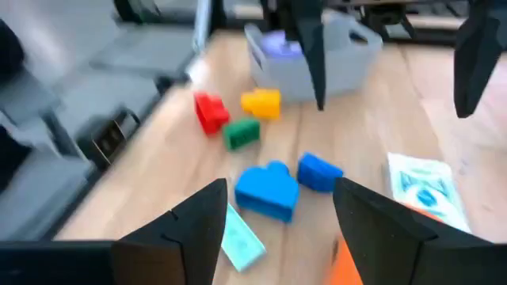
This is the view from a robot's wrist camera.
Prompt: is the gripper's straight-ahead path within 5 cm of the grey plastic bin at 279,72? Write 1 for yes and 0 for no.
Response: 1

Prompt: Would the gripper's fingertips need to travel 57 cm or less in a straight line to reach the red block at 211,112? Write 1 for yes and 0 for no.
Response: 1

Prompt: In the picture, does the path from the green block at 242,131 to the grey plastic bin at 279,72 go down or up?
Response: Up.

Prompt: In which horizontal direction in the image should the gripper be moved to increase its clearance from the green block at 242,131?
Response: Right.

